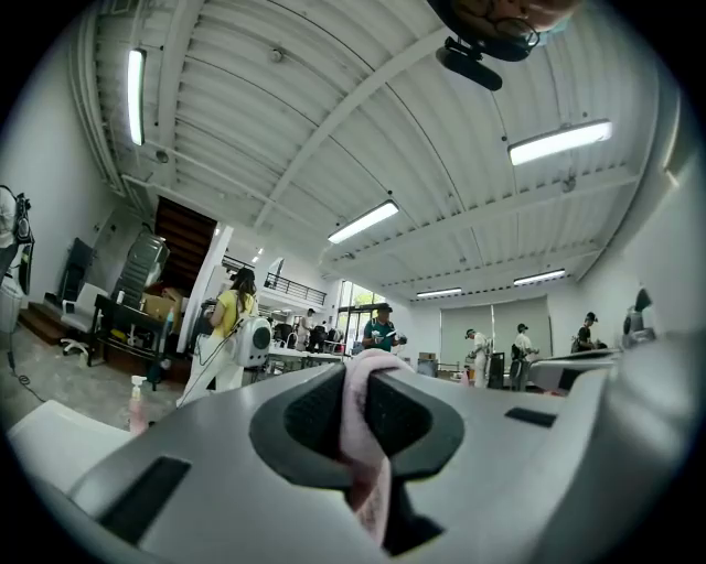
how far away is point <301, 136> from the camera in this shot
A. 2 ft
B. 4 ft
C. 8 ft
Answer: B
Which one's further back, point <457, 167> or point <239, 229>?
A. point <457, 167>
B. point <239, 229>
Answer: B
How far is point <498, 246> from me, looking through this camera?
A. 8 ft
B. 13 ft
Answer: A
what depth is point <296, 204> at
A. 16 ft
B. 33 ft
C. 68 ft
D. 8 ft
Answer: D
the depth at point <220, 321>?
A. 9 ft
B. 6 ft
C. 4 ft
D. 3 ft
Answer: C
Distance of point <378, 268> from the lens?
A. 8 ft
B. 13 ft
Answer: B
